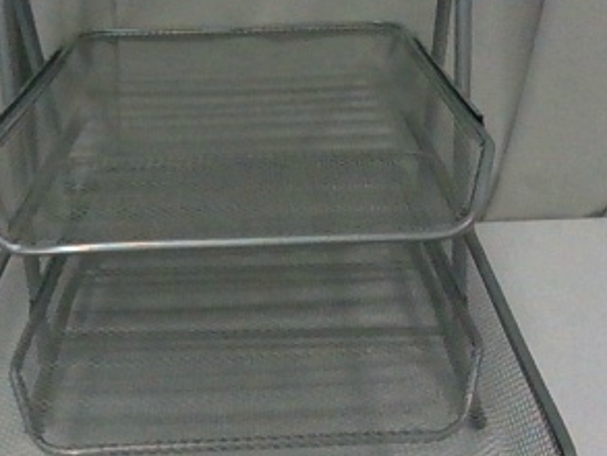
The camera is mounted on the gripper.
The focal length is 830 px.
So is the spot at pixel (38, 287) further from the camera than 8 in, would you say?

yes

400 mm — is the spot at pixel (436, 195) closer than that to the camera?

no

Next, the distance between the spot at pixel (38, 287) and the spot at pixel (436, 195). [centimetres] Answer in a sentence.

A string stretched from the spot at pixel (38, 287) to the spot at pixel (436, 195) would measure 26.0 cm.

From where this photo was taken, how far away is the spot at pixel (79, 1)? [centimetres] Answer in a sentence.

The camera sees the spot at pixel (79, 1) at a depth of 66.6 cm.

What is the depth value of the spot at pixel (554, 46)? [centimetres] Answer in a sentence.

The estimated depth of the spot at pixel (554, 46) from the camera is 71.7 cm.

